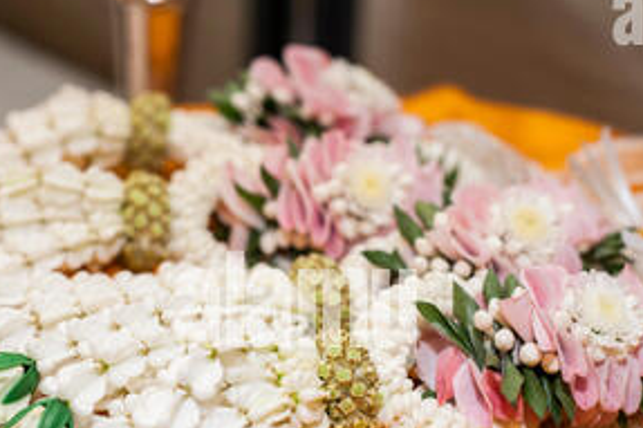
How wide is the white chrysanthemum flower at <366, 191>, so I know how far to open the claw?
A. 0.7 inches B. 1.2 inches
Answer: B. 1.2 inches
